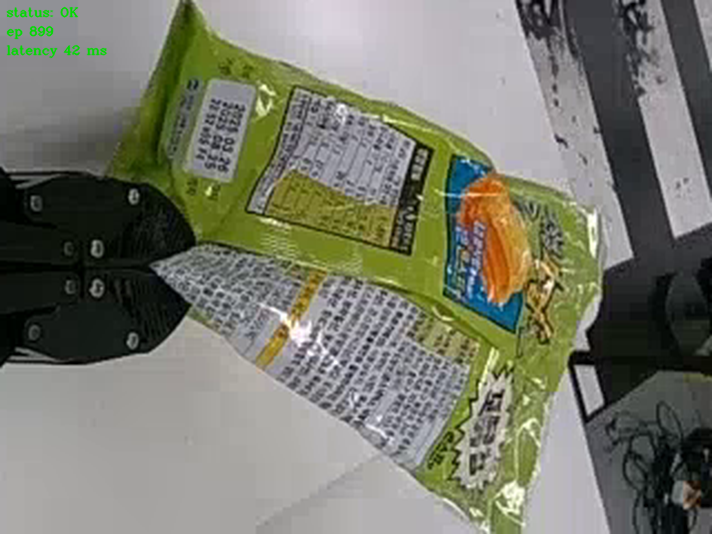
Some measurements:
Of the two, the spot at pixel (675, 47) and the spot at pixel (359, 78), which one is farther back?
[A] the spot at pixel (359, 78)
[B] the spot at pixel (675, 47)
B
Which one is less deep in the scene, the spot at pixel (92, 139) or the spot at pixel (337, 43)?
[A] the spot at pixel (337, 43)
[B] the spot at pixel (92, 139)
B
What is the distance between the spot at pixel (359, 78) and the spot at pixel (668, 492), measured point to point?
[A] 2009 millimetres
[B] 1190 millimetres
A
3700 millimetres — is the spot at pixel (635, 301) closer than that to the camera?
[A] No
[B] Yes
B
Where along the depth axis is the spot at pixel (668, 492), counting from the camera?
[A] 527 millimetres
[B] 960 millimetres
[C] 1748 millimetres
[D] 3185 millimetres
C
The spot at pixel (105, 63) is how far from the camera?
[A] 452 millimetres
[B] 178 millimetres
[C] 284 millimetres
C
